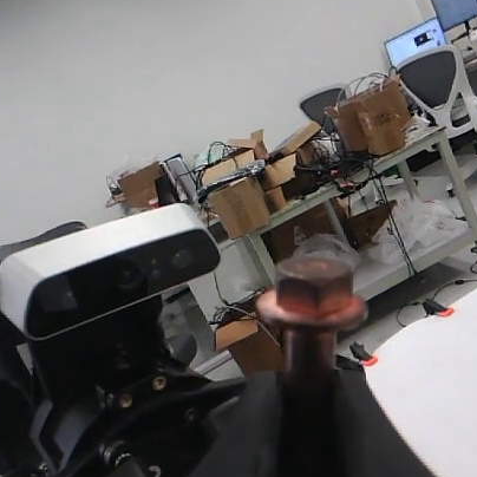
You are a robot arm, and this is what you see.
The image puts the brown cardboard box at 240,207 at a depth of 2.23 metres.
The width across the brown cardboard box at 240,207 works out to 0.20 metres.
